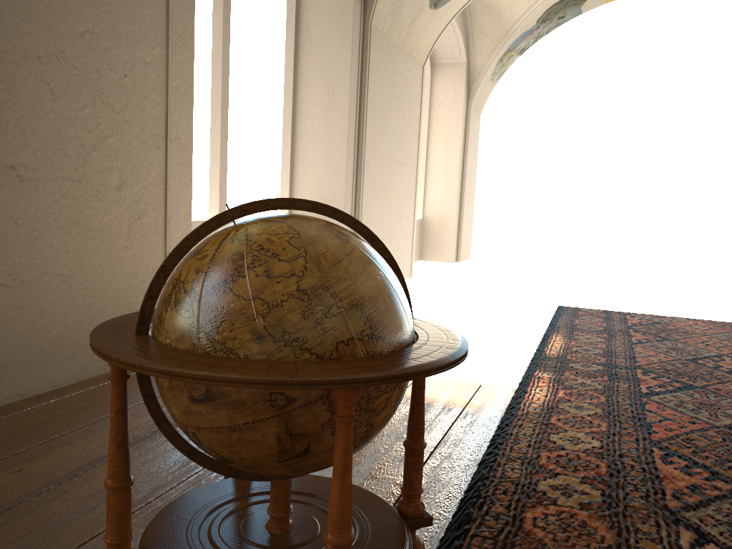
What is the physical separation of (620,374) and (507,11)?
12.3m

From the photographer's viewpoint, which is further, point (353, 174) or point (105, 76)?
point (353, 174)

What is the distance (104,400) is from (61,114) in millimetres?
2012

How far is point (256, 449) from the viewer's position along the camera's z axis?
1903mm

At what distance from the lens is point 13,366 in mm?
4233

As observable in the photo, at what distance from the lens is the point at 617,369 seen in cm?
594

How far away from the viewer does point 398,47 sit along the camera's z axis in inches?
434

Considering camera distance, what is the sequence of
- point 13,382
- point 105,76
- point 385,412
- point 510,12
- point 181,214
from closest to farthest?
point 385,412 < point 13,382 < point 105,76 < point 181,214 < point 510,12

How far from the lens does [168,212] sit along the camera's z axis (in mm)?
5570

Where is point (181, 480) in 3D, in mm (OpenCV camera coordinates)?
(-935, 979, 3219)

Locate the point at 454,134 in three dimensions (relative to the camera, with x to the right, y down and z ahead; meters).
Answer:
(2.34, -4.05, 16.77)

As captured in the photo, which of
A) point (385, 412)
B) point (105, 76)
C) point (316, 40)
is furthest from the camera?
point (316, 40)

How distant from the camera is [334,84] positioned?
948 centimetres

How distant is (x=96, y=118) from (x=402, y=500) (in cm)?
371

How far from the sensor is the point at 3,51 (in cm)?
395

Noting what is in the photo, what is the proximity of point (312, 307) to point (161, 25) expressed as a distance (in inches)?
173

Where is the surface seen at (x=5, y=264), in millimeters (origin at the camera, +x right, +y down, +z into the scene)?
(-2335, -145, 4103)

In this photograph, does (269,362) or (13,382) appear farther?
(13,382)

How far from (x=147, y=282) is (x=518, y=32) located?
45.0ft

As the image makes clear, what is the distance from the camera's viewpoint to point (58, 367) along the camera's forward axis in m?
4.59

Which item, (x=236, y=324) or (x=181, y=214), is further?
(x=181, y=214)

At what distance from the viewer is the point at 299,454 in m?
1.93

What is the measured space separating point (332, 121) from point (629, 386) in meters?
6.02
